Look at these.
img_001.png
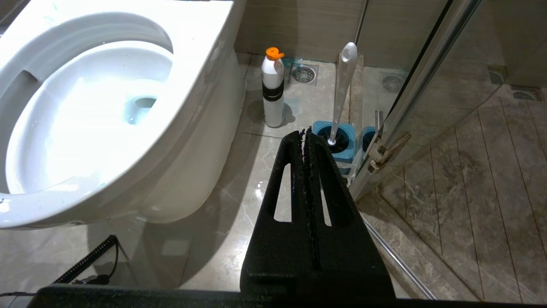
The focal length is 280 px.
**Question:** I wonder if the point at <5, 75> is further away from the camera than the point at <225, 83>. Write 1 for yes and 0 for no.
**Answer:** 0

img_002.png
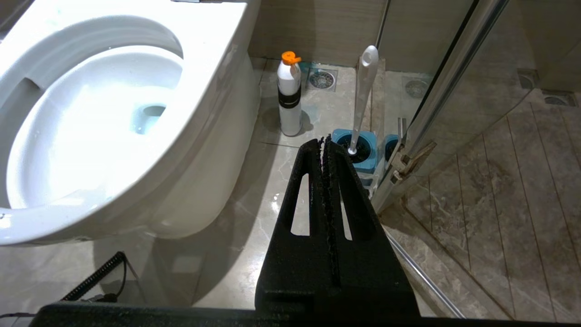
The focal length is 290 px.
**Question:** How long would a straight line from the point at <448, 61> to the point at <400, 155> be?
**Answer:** 18.6 centimeters.

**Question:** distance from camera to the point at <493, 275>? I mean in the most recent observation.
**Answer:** 66.4 centimeters.

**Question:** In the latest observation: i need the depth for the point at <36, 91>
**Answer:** 51.0 centimeters.

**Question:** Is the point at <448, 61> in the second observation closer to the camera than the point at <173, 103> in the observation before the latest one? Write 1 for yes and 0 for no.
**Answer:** 1

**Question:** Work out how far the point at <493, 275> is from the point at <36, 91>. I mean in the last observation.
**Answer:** 100.8 centimeters.

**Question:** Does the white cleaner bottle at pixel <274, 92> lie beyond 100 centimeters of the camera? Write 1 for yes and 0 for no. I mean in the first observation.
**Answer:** 0

